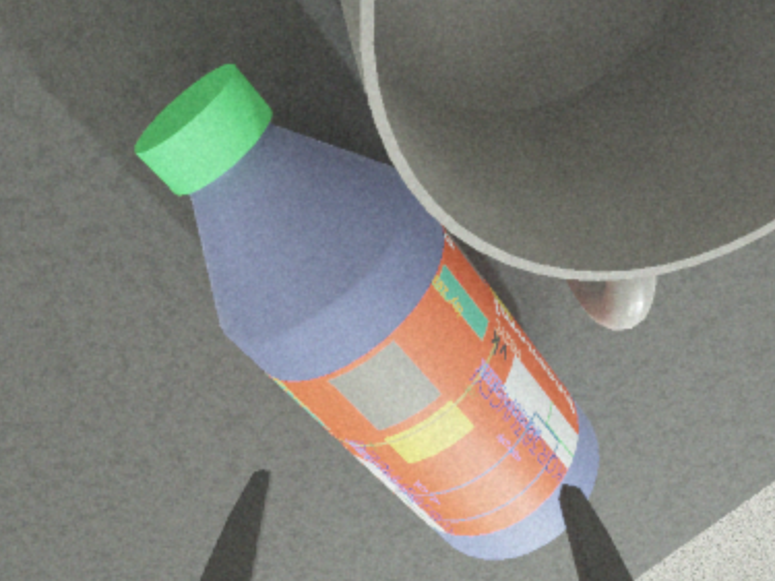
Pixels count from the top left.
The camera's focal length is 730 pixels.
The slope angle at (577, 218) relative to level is 90°.
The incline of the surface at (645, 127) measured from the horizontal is 89°.
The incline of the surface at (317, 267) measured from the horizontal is 33°.
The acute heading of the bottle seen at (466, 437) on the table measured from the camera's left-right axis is 56°.
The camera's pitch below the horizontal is 55°.
